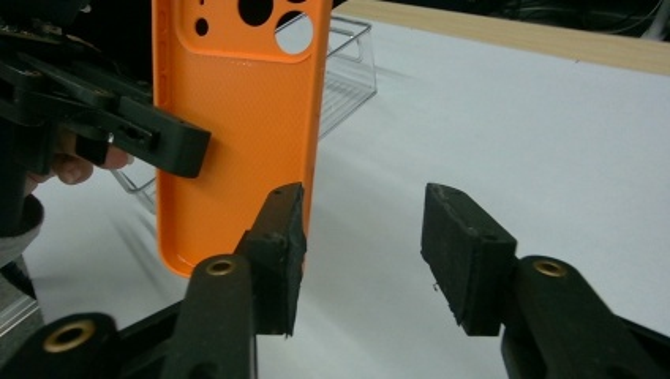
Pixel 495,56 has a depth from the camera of 37.4 cm.
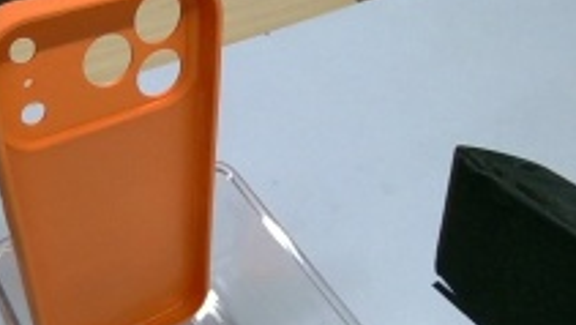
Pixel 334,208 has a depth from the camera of 32.8 cm.
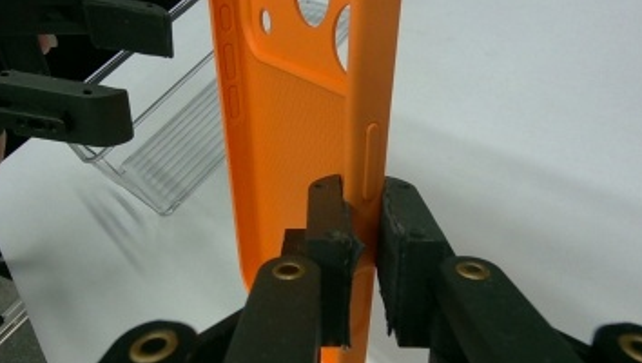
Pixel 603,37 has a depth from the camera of 25.6 cm.
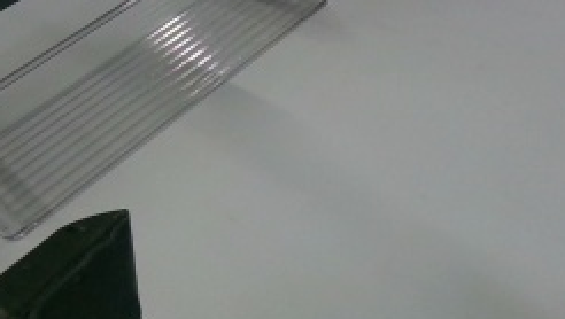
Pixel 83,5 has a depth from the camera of 42.3 cm.
